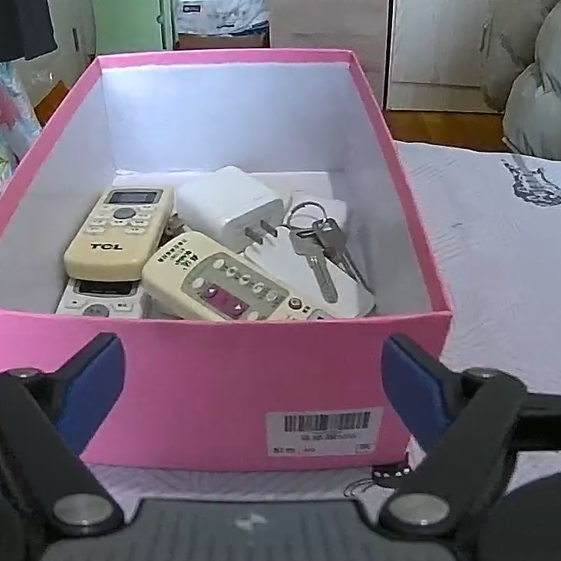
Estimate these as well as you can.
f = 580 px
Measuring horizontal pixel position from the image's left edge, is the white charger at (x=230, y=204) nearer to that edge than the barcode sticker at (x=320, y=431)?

yes

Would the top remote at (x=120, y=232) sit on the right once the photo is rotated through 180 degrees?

yes

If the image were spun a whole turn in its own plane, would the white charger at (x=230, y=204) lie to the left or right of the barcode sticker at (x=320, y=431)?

left

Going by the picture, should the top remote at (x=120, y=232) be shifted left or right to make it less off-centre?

right

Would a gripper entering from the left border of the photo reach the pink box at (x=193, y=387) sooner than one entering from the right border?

yes

